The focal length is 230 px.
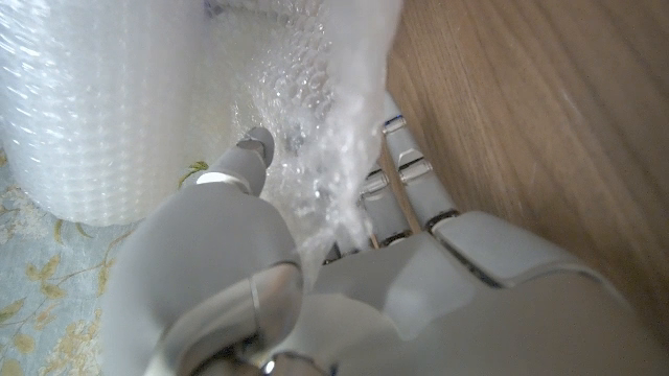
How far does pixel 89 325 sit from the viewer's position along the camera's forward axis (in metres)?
0.33

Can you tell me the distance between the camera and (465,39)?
155mm

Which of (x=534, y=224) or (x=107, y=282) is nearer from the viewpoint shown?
(x=534, y=224)

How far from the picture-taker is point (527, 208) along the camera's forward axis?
4.74 inches

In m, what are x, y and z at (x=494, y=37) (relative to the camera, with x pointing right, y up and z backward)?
(0.098, 0.085, -0.137)

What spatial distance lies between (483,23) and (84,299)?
0.54 m

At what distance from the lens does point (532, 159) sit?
11.9 centimetres

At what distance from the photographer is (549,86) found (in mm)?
113

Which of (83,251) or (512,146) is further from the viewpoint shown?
(83,251)

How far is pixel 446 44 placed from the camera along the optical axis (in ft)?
0.56

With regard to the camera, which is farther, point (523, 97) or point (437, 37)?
point (437, 37)

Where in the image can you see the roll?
[99, 99]

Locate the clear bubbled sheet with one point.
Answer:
(324, 125)

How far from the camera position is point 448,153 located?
0.17m

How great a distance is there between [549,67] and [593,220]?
69 millimetres

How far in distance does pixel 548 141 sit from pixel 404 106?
120mm

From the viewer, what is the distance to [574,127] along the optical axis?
0.341 ft

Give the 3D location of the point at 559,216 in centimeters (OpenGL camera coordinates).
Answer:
(10.7, -1.0, -10.8)

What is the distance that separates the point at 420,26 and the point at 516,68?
10.0 centimetres
